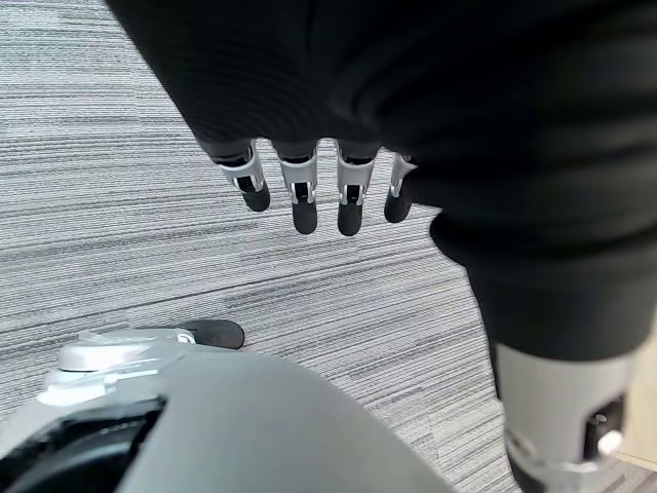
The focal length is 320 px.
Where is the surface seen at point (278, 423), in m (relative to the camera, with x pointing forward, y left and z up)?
(0.108, 0.019, -0.054)

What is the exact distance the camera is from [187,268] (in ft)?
1.672

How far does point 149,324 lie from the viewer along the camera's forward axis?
0.494 metres

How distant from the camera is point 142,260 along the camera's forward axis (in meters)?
0.492

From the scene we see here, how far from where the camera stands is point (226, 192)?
1.761 feet

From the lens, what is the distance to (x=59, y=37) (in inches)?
18.46

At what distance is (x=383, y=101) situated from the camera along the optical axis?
0.066 m

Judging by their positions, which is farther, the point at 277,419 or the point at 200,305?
the point at 200,305

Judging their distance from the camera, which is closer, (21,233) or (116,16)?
(116,16)

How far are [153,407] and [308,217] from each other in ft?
0.393

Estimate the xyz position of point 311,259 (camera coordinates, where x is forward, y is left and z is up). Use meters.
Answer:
(0.567, 0.043, 0.010)

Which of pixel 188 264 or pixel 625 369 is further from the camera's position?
pixel 188 264

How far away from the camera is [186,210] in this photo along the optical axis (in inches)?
20.29

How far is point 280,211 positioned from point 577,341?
1.726ft

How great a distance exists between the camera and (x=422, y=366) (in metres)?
0.639

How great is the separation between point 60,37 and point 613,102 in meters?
0.693

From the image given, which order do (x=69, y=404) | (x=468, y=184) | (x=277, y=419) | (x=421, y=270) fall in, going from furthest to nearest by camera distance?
(x=421, y=270)
(x=69, y=404)
(x=277, y=419)
(x=468, y=184)

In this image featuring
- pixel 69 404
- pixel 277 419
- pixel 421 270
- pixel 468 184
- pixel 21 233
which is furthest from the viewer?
pixel 421 270

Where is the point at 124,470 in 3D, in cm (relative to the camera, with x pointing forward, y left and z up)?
(13.0, 8.6, -8.4)

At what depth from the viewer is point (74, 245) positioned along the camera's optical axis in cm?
46.6

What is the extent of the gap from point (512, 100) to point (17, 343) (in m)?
0.620

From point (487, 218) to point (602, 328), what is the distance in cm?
3.0

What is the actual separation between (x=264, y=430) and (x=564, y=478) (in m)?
0.083
